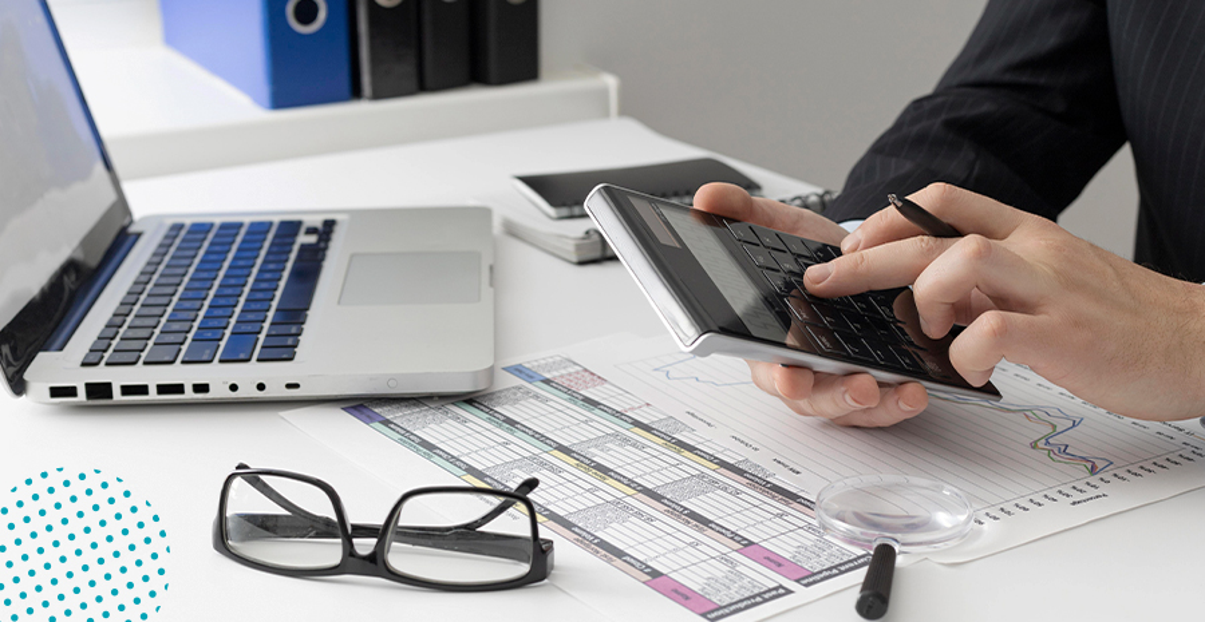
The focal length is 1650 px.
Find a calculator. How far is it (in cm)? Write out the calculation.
Location: (766, 297)
Endpoints: (585, 205), (999, 397)
Apparent size = √((999 − 585)² + (397 − 205)²) = 456 px
Physical size ≈ 20.2 cm
Depth = focal length × physical size ÷ apparent size = 1650 × 20.2 ÷ 456 = 73.1 cm
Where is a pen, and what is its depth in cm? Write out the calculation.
Location: (924, 218)
Endpoints: (888, 197), (959, 237)
Apparent size = √((959 − 888)² + (237 − 197)²) = 81 px
Physical size ≈ 3.9 cm
Depth = focal length × physical size ÷ apparent size = 1650 × 3.9 ÷ 81 = 79.4 cm
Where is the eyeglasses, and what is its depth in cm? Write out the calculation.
Location: (400, 547)
Endpoints: (216, 521), (550, 547)
Apparent size = √((550 − 216)² + (547 − 521)²) = 335 px
Physical size ≈ 13.6 cm
Depth = focal length × physical size ÷ apparent size = 1650 × 13.6 ÷ 335 = 67.0 cm
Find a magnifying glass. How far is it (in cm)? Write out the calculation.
Location: (891, 525)
Endpoints: (826, 533), (970, 502)
Apparent size = √((970 − 826)² + (533 − 502)²) = 147 px
Physical size ≈ 6.1 cm
Depth = focal length × physical size ÷ apparent size = 1650 × 6.1 ÷ 147 = 68.5 cm
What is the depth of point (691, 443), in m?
0.76
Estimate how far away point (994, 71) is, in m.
1.07
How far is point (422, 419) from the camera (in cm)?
78.3
